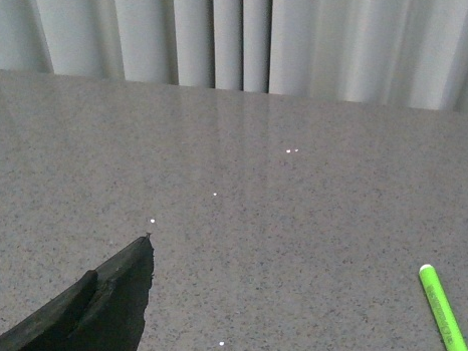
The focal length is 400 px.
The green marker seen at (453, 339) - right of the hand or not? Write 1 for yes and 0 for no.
1
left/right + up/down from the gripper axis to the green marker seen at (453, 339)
right: 12.8 cm and down: 20.1 cm
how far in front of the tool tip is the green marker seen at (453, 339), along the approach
12.3 cm
